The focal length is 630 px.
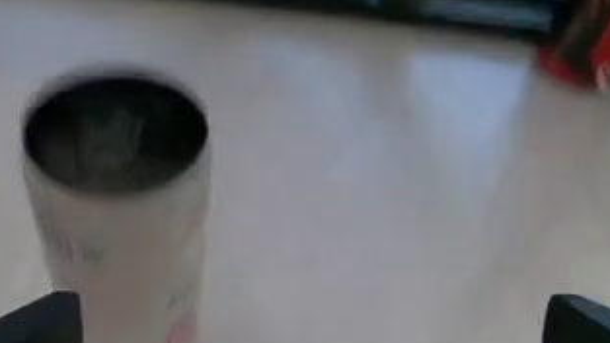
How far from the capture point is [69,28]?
18.33 inches

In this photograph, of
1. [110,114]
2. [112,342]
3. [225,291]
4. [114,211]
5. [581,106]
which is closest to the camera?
[114,211]

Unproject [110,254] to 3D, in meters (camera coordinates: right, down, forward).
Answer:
(-0.058, 0.024, 0.181)

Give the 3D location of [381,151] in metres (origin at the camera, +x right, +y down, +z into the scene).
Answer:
(0.048, -0.013, 0.428)

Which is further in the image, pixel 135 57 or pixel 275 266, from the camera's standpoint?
pixel 135 57

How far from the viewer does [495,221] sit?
40.0 cm

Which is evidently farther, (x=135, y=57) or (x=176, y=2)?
(x=176, y=2)

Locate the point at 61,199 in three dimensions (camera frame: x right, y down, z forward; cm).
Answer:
(-6.8, 0.8, 16.8)

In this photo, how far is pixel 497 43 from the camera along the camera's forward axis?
54.6 centimetres

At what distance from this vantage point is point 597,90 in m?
0.512

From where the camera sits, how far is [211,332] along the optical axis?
31.0cm

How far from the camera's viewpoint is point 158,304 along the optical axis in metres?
0.205

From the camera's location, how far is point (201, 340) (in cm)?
30.6

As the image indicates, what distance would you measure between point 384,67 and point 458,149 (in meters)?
0.094

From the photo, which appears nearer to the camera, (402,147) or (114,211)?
(114,211)

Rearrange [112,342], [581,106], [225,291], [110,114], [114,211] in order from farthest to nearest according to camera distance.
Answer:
[581,106] > [225,291] > [112,342] > [110,114] > [114,211]

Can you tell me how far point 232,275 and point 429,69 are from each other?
0.831 ft

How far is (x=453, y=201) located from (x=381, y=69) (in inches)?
5.32

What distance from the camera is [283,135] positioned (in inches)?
16.62

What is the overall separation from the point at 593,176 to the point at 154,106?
349 millimetres

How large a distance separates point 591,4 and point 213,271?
0.334 m

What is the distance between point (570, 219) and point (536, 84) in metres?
0.139

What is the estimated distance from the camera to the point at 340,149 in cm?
42.2
